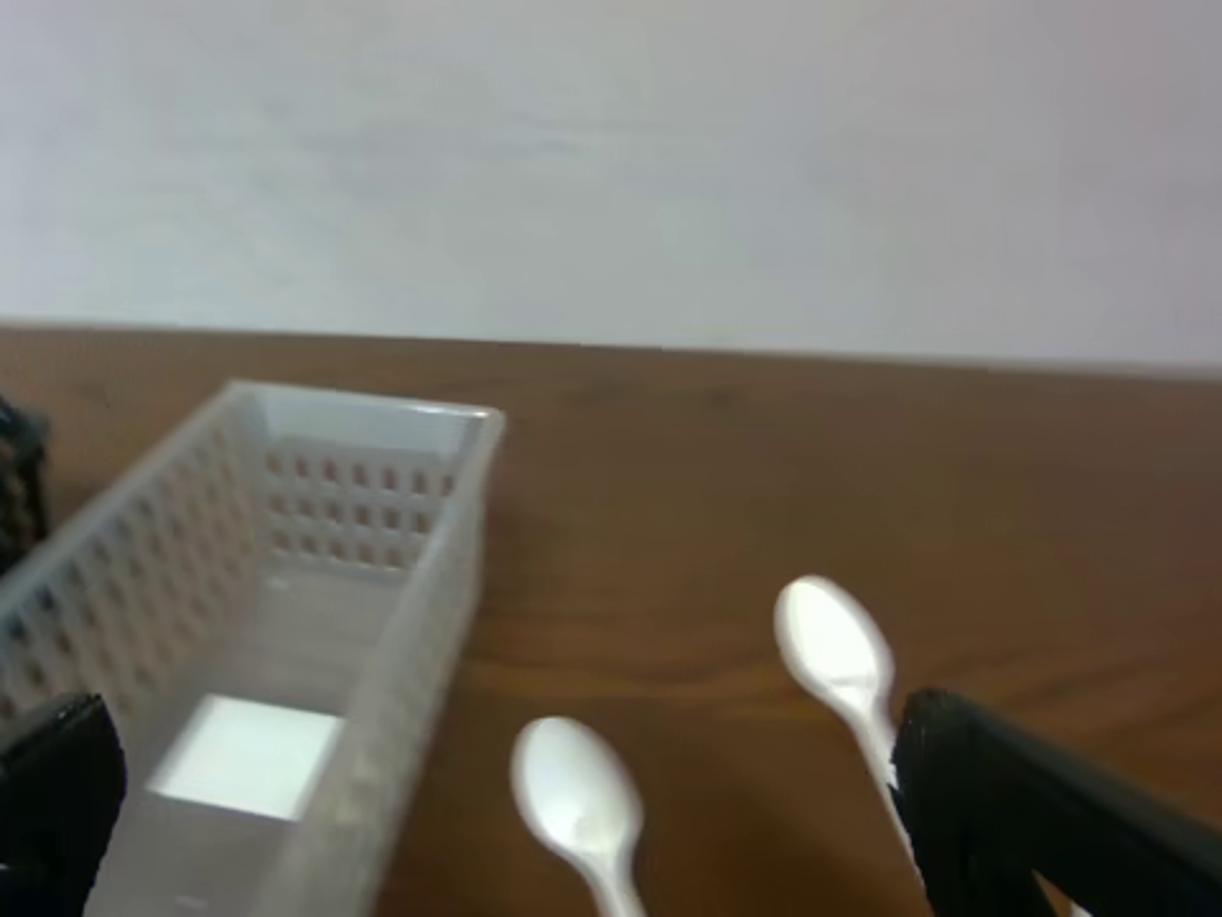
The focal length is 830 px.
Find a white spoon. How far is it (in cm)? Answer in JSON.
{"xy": [568, 780], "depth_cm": 28.8}
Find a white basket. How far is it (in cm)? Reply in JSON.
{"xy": [263, 574], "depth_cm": 37.8}
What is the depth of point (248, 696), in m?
0.32
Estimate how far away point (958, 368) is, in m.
0.59
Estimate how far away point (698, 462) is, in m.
0.48
